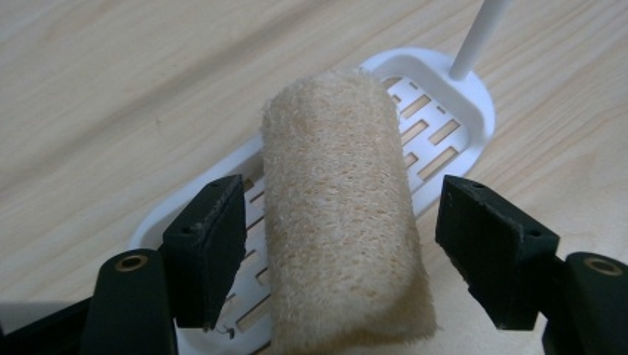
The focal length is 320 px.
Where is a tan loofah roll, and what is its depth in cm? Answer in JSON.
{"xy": [351, 299], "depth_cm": 7.5}
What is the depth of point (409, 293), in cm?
7.8
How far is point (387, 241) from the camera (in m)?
0.08
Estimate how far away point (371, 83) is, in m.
0.10
